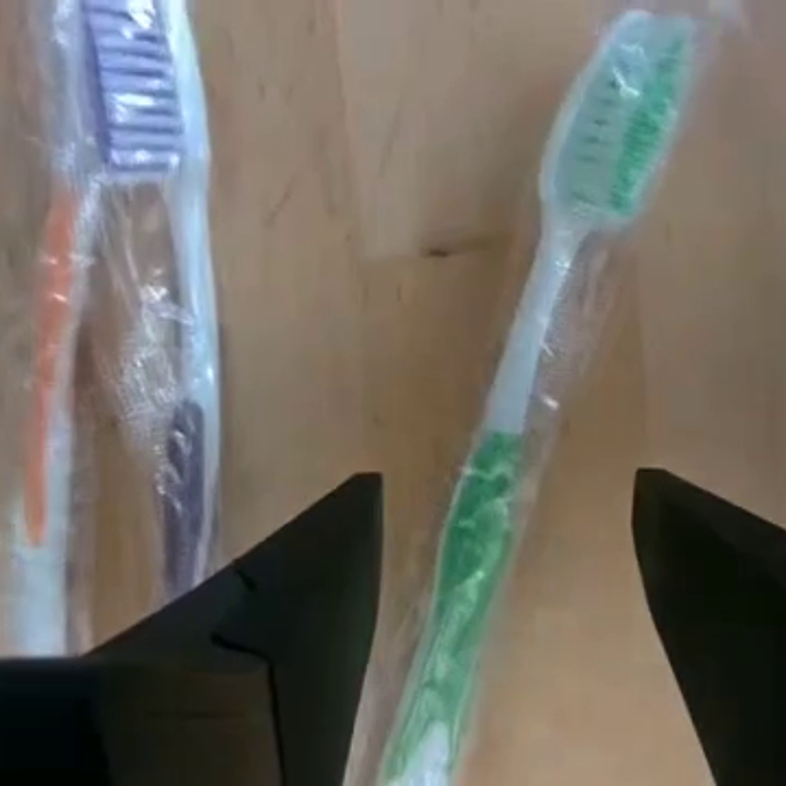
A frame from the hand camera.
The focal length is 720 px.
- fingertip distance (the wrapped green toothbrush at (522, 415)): 0.7 inches
